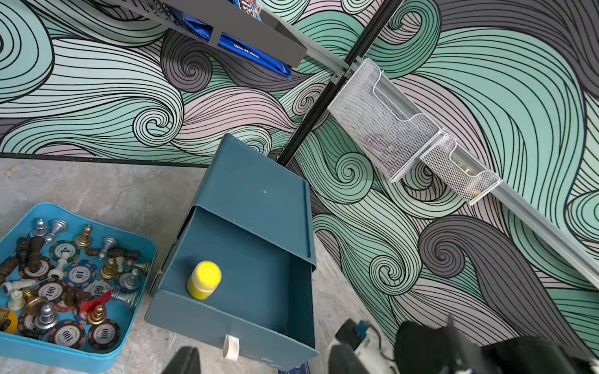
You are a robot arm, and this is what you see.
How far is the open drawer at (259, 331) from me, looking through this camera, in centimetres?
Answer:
26 centimetres
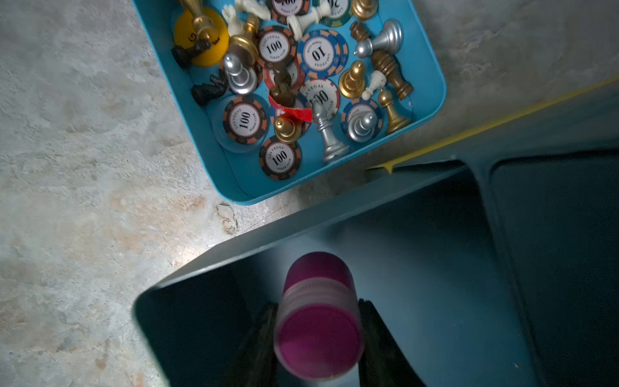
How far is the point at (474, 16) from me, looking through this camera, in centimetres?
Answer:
21 centimetres
